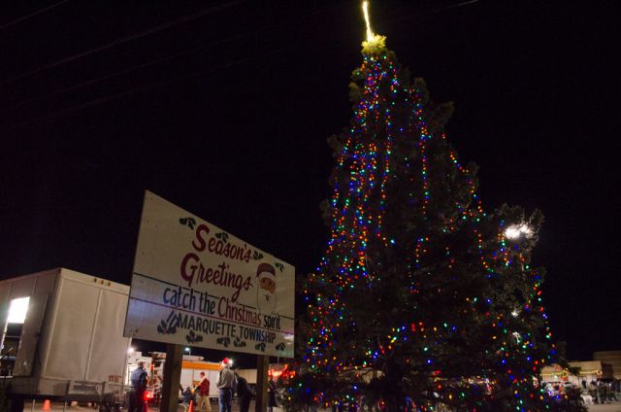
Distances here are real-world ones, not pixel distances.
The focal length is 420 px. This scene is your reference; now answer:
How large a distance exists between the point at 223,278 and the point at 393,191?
667 cm

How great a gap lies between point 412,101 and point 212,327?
9936 millimetres

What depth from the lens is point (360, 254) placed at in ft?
34.3

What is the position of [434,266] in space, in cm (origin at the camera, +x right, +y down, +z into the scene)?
(286, 140, 971)

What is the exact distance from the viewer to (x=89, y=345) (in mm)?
8266

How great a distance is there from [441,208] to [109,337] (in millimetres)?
8024

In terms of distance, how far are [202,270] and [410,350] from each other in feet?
19.6

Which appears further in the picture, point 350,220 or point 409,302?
point 350,220

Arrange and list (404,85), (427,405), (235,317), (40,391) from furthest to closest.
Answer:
(404,85)
(427,405)
(40,391)
(235,317)

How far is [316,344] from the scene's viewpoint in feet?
32.3

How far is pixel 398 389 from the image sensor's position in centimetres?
837

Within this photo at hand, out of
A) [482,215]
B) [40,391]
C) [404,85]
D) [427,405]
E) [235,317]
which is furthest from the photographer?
[404,85]

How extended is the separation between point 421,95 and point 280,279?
8.47 metres

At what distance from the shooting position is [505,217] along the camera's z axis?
10.1m

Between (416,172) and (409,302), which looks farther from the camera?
(416,172)

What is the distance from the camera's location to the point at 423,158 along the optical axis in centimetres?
1098

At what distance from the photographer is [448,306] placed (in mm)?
8891

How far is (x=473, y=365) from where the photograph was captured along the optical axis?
8.76 m

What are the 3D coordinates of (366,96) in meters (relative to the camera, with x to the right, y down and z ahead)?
(1.63, -3.18, 12.26)

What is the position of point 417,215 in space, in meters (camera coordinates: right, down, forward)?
(2.54, 0.22, 9.96)

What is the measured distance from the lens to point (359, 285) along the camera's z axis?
9.73 metres

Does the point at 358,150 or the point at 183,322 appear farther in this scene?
the point at 358,150

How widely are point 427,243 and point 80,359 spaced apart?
7588mm
